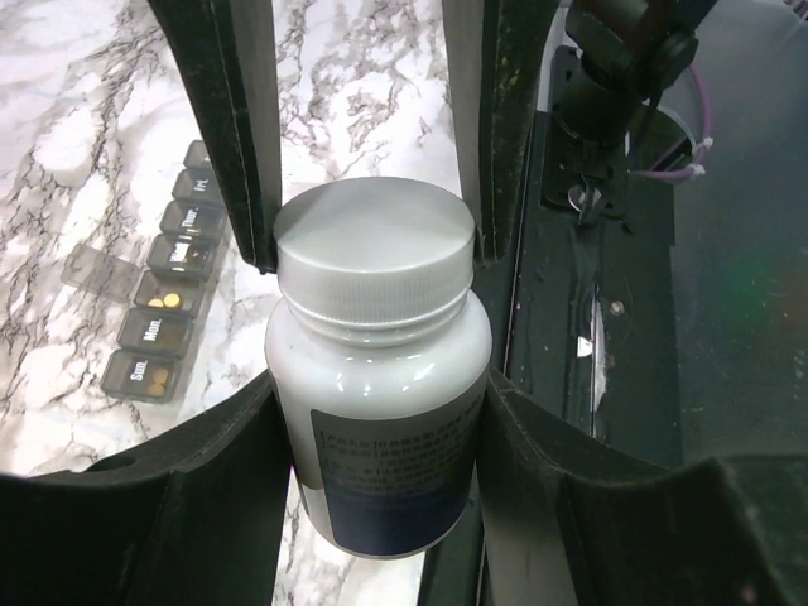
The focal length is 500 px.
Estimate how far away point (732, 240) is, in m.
0.412
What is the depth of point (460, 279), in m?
0.089
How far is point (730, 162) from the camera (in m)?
0.450
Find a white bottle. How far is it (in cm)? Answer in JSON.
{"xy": [380, 328], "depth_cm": 8.5}
